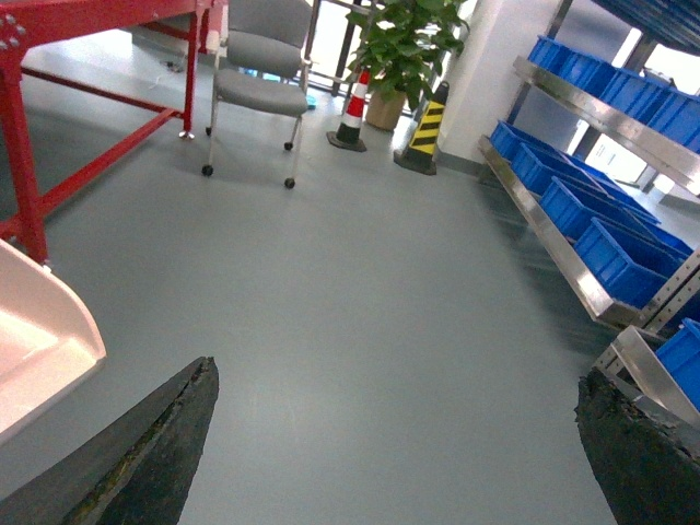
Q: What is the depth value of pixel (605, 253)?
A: 1.80 m
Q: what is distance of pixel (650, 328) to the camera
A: 1.60 m
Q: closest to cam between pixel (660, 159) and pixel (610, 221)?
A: pixel (660, 159)
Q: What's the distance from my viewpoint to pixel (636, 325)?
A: 1.66 m
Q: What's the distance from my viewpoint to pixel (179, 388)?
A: 0.08 m
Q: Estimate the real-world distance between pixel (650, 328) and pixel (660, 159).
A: 0.62 m
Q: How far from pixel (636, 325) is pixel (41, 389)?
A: 1.90 m
